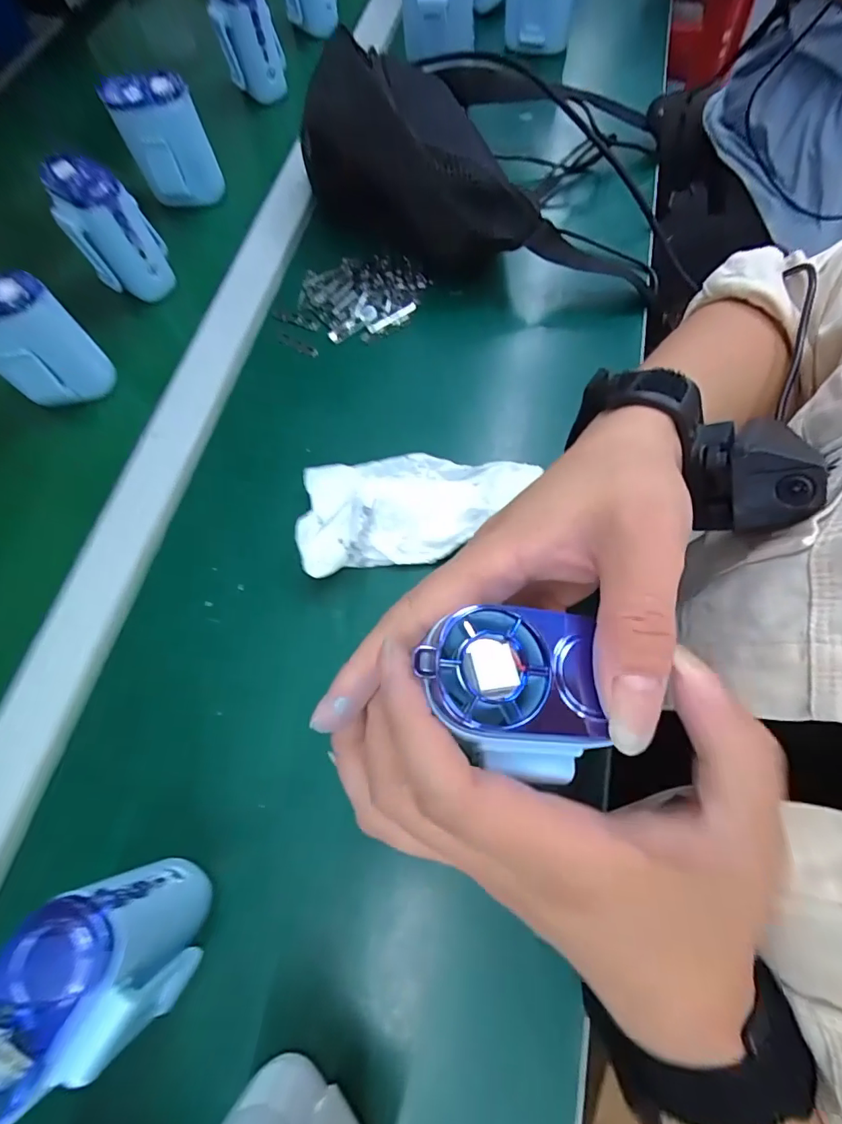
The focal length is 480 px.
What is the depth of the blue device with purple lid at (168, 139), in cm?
42.0
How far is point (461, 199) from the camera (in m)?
0.351
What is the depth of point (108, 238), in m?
0.351
